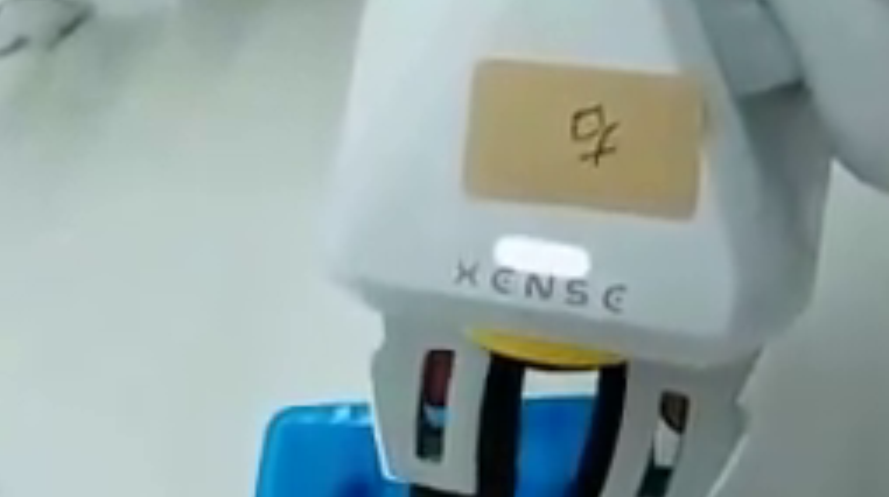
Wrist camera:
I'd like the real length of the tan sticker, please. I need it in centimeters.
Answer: 2.6
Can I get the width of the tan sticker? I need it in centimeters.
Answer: 1.6
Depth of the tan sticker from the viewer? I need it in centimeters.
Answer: 7.9
